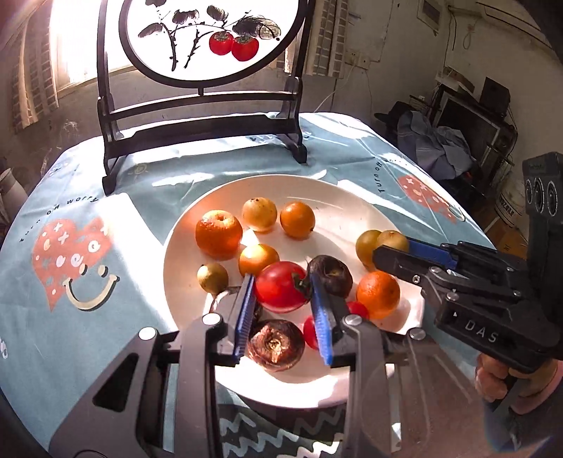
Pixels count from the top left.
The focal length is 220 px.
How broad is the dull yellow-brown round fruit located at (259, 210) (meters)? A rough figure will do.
0.04 m.
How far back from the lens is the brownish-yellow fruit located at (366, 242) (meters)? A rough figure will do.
0.21 m.
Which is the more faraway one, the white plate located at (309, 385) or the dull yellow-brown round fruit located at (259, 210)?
The dull yellow-brown round fruit.
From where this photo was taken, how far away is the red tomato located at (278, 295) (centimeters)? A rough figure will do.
10 cm.
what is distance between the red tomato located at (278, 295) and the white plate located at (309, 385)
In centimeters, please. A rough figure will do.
9 cm.
